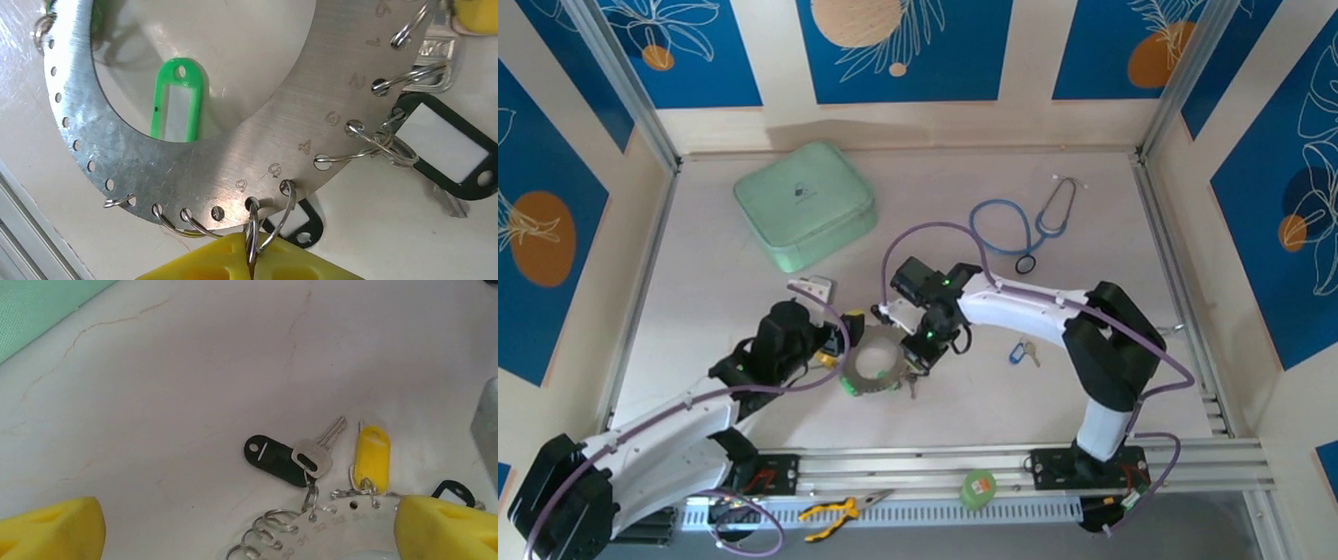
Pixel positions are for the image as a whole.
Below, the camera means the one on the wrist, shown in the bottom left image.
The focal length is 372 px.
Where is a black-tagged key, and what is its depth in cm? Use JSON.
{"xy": [273, 458], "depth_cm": 22.9}
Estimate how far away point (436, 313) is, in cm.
33.4
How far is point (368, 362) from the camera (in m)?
0.289
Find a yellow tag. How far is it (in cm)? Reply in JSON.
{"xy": [374, 453], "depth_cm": 23.7}
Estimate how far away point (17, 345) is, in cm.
24.3
